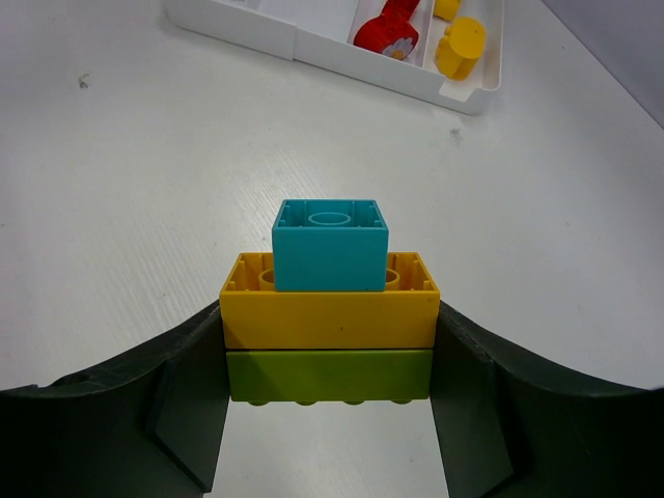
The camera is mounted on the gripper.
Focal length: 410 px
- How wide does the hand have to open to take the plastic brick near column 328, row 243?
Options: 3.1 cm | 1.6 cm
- 3.1 cm
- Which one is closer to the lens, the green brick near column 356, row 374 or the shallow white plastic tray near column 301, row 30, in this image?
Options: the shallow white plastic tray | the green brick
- the green brick
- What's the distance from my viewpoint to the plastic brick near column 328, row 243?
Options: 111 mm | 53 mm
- 111 mm
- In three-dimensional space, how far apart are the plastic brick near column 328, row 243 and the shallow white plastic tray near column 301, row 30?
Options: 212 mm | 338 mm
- 338 mm
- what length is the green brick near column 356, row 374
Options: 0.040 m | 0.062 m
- 0.062 m
